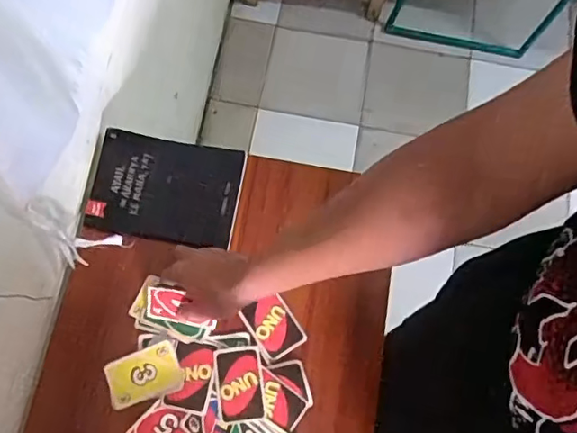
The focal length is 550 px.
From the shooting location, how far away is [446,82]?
5.839 feet

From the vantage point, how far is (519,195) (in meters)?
0.37

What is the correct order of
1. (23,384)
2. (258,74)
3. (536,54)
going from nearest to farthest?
1. (23,384)
2. (258,74)
3. (536,54)

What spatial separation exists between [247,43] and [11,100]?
1.25m

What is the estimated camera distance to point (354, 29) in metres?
1.75

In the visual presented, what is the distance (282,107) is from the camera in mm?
1659

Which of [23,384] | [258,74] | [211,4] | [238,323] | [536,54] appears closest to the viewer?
[23,384]

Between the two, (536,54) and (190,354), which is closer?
(190,354)

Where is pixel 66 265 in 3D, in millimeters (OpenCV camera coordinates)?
(-274, 60, 658)

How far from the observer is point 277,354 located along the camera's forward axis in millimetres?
671

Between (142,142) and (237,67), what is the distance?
95.3cm

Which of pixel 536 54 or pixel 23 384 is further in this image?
pixel 536 54

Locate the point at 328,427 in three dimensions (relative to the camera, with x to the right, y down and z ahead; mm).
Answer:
(45, 247, 651)

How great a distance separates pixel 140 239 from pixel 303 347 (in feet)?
0.81

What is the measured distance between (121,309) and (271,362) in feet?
0.73

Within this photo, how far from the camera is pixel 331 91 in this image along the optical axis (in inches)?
67.53

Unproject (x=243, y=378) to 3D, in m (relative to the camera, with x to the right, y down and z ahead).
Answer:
(-0.054, 0.191, 0.647)

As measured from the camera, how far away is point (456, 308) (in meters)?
0.65

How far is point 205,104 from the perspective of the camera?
1.60m

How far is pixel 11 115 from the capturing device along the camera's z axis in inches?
18.29

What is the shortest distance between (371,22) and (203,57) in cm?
58.1

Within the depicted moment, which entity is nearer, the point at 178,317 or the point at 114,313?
the point at 178,317

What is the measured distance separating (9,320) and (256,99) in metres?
1.19
